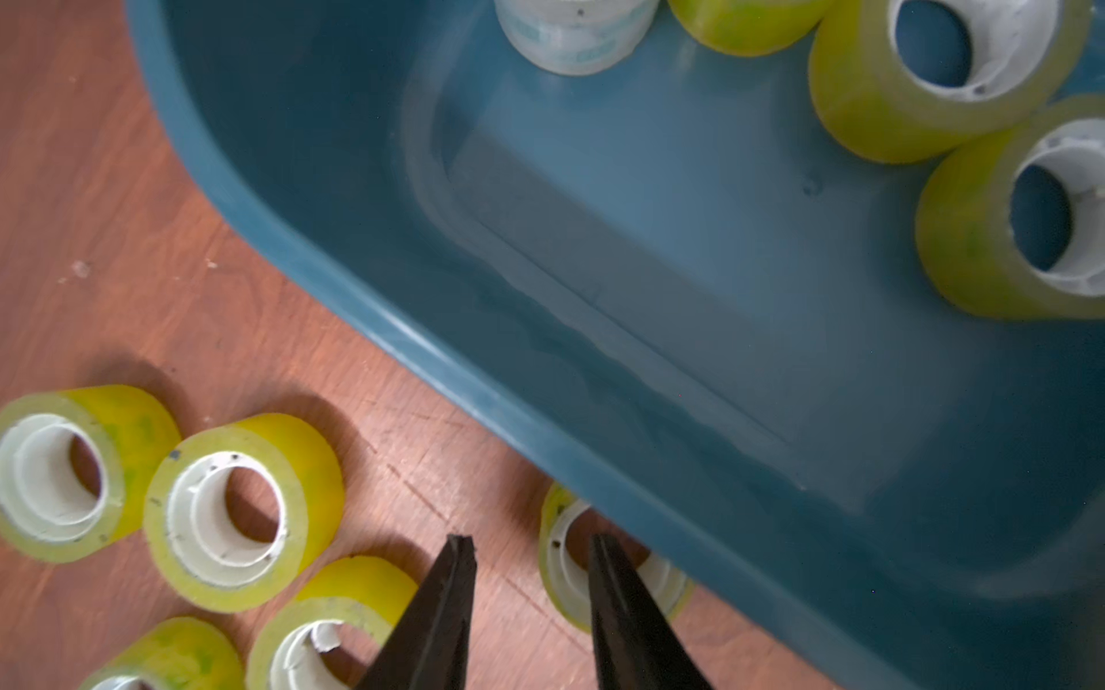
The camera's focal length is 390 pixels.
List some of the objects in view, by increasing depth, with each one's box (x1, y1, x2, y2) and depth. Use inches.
- yellow tape roll: [246, 557, 417, 690], 4.2 in
- yellow tape roll: [538, 483, 694, 633], 4.3 in
- yellow tape roll: [144, 413, 344, 612], 4.3 in
- yellow tape roll: [80, 617, 245, 690], 4.6 in

